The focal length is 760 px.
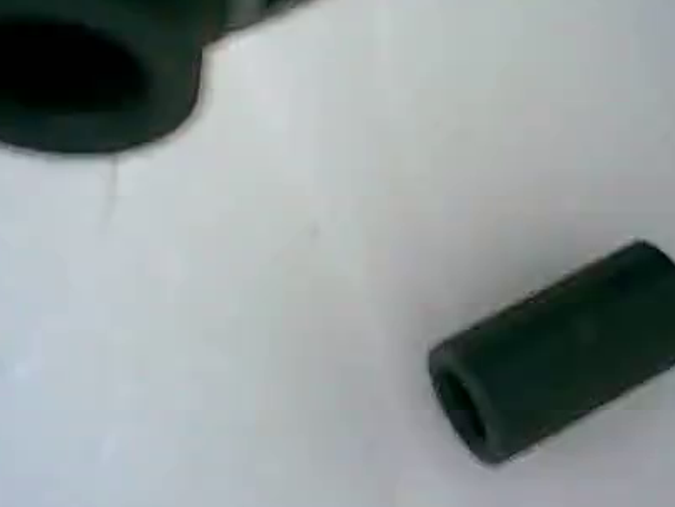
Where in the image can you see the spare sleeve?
[572,350]

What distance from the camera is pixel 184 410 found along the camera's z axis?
254 millimetres

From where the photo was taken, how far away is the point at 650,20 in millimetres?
221

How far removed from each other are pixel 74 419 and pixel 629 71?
210 mm

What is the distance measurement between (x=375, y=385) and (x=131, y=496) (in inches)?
3.62

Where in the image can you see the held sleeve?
(44, 57)

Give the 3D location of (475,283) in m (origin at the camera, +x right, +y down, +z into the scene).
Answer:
(0.043, 0.009, 0.236)

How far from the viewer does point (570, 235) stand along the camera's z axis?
9.07 inches

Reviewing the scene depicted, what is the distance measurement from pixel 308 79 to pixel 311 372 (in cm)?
9.4

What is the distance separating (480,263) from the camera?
235 millimetres

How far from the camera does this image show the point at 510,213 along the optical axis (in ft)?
0.763

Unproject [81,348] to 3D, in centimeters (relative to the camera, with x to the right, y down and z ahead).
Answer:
(-8.6, 3.2, 25.8)

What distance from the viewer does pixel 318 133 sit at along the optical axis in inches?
9.40

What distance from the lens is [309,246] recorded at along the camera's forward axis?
0.797ft

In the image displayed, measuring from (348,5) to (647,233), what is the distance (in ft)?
0.375

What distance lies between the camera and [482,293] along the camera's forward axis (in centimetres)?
23.6
